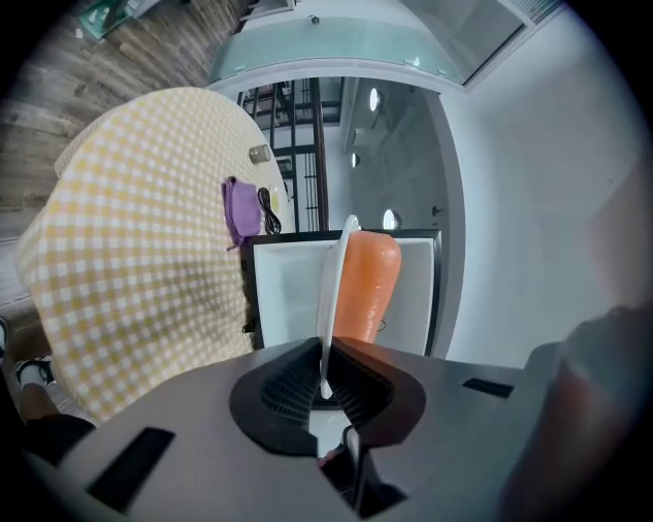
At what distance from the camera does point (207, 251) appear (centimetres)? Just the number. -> 21.9
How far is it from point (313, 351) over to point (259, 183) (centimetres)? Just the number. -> 47.5
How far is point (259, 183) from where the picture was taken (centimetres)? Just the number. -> 41.5
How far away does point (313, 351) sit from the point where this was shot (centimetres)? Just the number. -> 9.1
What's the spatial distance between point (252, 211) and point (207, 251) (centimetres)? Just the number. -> 16.4
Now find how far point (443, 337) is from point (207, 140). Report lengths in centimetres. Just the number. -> 181.3
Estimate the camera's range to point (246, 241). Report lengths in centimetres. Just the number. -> 32.6
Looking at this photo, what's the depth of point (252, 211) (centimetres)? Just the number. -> 34.6
